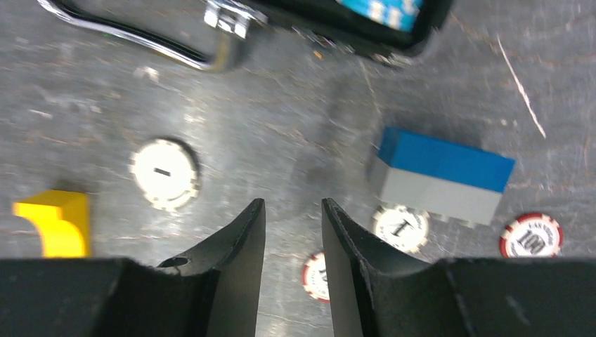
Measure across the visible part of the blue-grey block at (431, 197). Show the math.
Physical size ~ 1.9 cm
Endpoints: (428, 211), (437, 178)
Apparent size = sqrt((437 - 428)**2 + (211 - 178)**2) = 34 px
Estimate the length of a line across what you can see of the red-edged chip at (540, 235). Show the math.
Physical size ~ 4.0 cm
Endpoints: (502, 235), (562, 235)
Apparent size = 562 - 502 = 60 px
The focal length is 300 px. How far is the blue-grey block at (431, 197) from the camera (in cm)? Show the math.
Depth = focal length * physical size / apparent size = 300 * 1.9 / 34 = 16.8 cm
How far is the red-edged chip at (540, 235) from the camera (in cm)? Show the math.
Depth = focal length * physical size / apparent size = 300 * 4.0 / 60 = 20.0 cm
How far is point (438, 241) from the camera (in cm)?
20.4
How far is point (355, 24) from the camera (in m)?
0.14
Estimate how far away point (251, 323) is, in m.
0.10
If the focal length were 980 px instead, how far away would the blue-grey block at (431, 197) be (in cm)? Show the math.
Depth = focal length * physical size / apparent size = 980 * 1.9 / 34 = 54.8 cm
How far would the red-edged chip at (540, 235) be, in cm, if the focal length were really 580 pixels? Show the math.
Depth = focal length * physical size / apparent size = 580 * 4.0 / 60 = 38.7 cm
